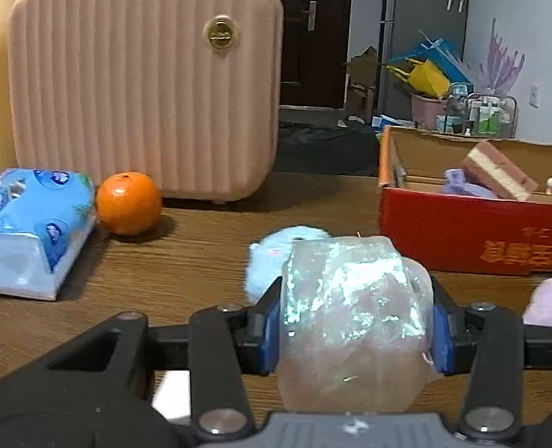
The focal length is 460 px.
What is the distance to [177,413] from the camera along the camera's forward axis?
0.673ft

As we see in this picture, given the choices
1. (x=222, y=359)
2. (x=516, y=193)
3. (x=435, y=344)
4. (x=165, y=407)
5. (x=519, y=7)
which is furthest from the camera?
(x=519, y=7)

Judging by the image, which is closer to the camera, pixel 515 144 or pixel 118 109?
pixel 118 109

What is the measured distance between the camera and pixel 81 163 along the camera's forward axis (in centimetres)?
46.0

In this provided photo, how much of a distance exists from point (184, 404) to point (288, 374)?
0.11m

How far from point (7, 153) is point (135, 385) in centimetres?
53.9

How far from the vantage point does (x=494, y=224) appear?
329 millimetres

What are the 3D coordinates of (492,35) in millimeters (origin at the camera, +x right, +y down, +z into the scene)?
(1150, -1019, 2116)

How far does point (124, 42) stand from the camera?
0.40 metres

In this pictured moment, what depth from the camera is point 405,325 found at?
0.381 ft

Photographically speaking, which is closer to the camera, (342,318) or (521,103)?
(342,318)

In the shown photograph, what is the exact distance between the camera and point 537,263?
1.100ft

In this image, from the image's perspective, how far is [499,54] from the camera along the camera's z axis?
6.575ft

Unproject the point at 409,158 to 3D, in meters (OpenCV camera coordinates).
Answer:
(0.165, -0.080, 0.548)

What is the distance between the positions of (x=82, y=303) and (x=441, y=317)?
0.28 meters

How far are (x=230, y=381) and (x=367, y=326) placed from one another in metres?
0.05

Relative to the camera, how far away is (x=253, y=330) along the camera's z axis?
107 millimetres

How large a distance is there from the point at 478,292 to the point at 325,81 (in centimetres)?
456.7

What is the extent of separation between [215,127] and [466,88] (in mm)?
2057

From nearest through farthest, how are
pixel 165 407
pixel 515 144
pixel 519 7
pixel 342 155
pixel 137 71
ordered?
pixel 165 407 → pixel 137 71 → pixel 515 144 → pixel 342 155 → pixel 519 7

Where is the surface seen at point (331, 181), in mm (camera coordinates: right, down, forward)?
(67, -52, 556)

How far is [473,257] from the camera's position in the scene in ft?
1.14

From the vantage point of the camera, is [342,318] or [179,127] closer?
[342,318]
